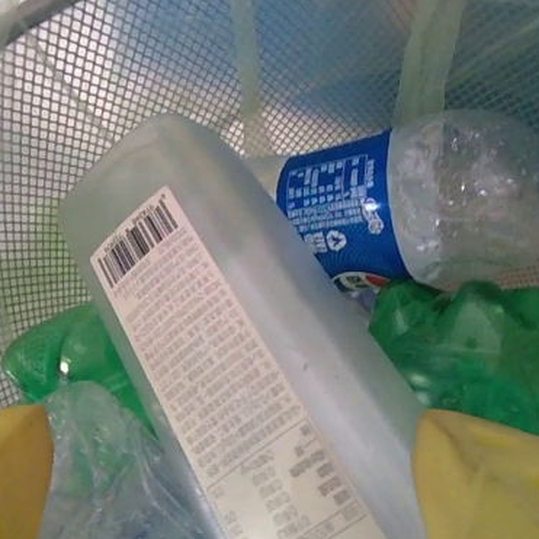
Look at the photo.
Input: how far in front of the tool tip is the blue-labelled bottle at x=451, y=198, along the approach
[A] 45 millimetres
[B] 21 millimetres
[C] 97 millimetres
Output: C
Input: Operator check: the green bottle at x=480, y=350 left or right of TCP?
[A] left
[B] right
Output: B
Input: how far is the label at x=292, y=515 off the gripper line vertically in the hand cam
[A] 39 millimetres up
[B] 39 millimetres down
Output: B
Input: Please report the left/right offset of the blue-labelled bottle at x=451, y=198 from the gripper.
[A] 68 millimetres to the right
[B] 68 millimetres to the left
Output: A
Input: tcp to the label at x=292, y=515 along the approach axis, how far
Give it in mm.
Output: 14 millimetres
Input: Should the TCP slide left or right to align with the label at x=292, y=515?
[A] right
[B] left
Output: A
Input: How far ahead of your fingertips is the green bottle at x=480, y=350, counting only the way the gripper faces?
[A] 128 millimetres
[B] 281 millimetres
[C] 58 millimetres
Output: C
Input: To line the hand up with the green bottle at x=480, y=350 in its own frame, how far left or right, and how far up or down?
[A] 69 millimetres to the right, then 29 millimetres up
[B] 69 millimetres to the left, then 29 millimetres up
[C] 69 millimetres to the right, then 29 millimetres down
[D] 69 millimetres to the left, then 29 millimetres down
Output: C
